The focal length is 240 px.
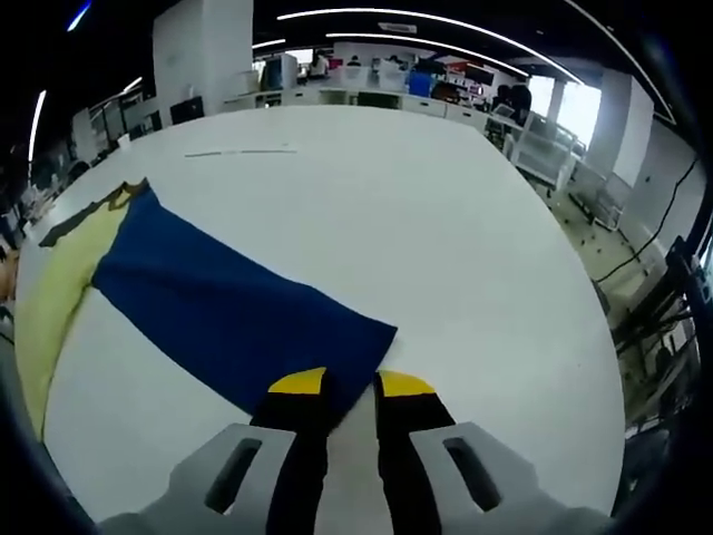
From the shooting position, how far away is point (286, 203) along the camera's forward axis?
23.8 cm

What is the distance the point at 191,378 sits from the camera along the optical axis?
0.108 metres

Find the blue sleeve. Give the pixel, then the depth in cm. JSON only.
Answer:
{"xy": [223, 307], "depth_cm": 14.1}

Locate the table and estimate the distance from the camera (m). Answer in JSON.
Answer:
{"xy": [468, 246], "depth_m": 0.199}

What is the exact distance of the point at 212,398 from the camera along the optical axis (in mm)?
103

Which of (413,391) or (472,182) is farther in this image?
(472,182)

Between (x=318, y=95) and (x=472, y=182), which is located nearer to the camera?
(x=472, y=182)

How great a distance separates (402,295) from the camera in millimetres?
160

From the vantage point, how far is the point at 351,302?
15.5 cm

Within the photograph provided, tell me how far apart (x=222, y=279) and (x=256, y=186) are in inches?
6.25

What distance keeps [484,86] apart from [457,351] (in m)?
5.294

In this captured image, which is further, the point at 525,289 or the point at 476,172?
the point at 476,172

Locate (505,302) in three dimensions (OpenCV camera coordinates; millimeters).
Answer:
(120, 27, 156)

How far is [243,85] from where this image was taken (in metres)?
1.773

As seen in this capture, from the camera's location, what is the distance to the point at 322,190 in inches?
10.18

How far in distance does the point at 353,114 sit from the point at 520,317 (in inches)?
27.93

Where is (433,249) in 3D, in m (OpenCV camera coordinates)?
(0.071, -0.017, 0.195)

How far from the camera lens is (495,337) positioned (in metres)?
0.136

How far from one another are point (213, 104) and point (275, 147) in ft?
9.152
